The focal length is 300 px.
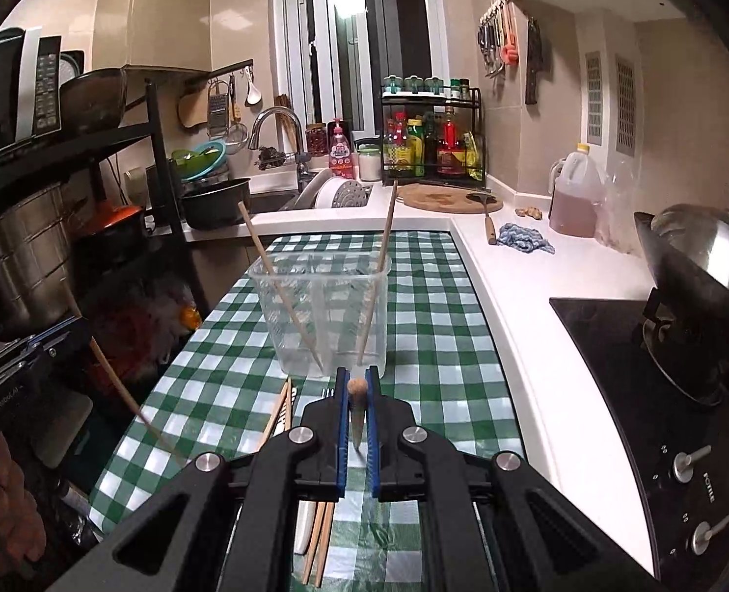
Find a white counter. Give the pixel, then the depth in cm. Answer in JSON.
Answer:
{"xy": [528, 336], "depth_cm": 34.3}

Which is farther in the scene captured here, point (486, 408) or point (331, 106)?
point (331, 106)

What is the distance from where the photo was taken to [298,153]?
1093 millimetres

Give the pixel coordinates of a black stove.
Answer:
[651,390]

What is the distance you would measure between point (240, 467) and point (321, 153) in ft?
4.452

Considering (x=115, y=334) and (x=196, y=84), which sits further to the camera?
(x=196, y=84)

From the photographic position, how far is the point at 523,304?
0.403 meters

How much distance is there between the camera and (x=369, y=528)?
21.3 centimetres

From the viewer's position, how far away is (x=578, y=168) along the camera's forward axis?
580mm

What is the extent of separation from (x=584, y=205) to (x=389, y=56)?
1.050m

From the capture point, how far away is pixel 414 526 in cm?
21.2

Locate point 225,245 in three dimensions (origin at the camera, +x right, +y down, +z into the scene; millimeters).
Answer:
(-431, -159, 857)

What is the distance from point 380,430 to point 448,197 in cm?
88.9

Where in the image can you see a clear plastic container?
[322, 317]

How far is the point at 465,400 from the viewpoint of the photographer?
0.335m

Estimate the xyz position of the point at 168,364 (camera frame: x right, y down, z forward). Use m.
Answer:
(-0.657, 0.227, 0.837)

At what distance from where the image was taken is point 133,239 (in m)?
0.665

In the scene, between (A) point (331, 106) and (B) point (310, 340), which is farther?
(A) point (331, 106)

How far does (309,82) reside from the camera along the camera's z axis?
1.162m

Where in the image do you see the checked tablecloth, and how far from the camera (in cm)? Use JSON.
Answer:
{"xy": [430, 336], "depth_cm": 44.0}

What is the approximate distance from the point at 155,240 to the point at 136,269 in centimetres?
18.0
